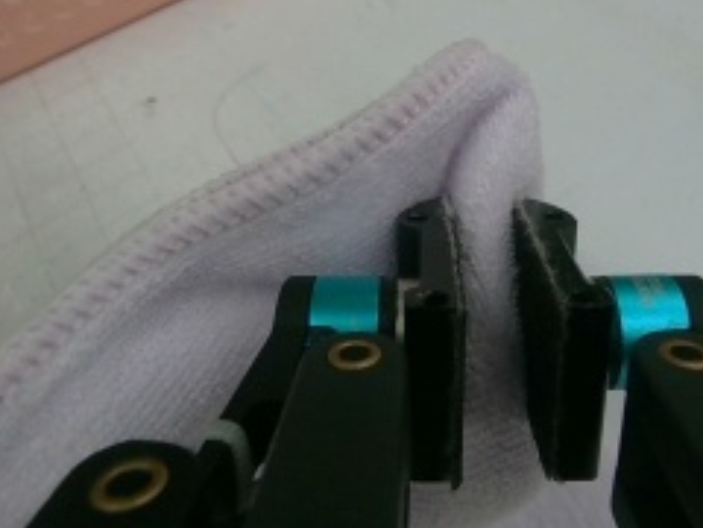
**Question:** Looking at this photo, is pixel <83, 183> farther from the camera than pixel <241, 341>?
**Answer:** Yes.

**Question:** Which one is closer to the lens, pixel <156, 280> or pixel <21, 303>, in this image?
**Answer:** Pixel <156, 280>.

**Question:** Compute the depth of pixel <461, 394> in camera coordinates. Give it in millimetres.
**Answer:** 81 mm.

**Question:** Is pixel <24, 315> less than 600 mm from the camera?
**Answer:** Yes.

